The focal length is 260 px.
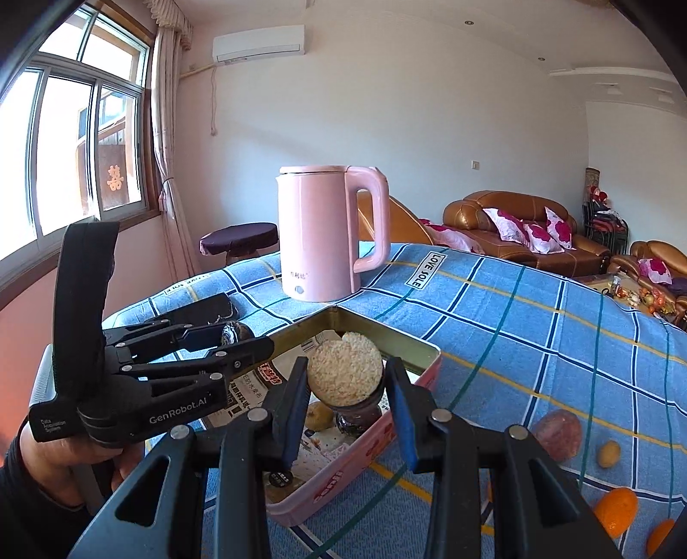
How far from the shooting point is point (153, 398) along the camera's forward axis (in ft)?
0.30

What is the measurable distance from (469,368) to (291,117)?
234.3 centimetres

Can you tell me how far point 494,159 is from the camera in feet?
7.47

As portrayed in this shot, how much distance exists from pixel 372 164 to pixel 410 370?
227.7cm

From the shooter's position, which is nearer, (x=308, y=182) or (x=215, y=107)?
(x=308, y=182)

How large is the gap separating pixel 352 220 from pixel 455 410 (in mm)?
304

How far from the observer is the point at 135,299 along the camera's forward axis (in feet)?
4.50

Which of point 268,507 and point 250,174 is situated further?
point 250,174

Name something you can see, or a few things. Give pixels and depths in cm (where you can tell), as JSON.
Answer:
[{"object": "small tan round fruit", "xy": [319, 415], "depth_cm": 20.3}, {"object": "dark sleeve", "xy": [32, 506]}]

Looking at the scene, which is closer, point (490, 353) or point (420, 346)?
point (420, 346)

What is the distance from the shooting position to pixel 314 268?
1.339 ft

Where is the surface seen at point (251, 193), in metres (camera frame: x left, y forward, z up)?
(0.832, 2.078, 0.895)

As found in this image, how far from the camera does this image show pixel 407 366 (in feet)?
0.90

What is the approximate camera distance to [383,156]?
2.14 m

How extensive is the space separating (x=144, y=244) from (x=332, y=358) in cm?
199.7

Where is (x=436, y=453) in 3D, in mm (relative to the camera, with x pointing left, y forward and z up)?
(-25, 61, -44)

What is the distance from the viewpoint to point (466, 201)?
7.470ft

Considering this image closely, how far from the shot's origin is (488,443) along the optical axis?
63 mm
